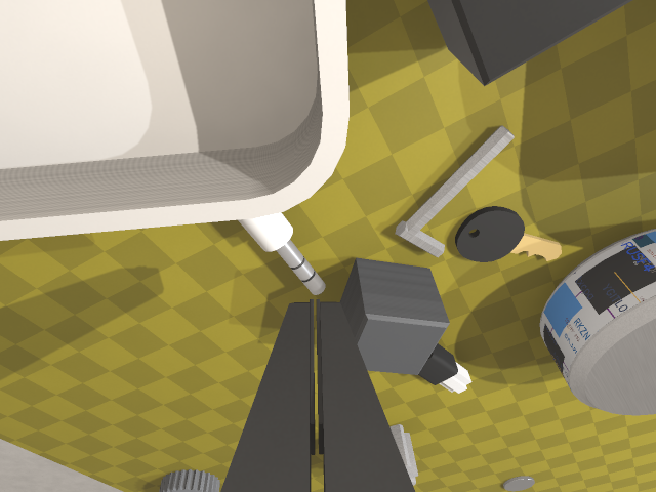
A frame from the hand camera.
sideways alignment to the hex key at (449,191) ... Right 45 millimetres.
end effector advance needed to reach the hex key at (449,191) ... 45 millimetres.
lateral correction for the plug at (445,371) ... Right.
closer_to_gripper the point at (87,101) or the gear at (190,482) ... The point at (87,101).
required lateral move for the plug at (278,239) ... Left.
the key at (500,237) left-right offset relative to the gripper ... Right 69 millimetres.
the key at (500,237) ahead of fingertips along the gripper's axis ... 49 millimetres.
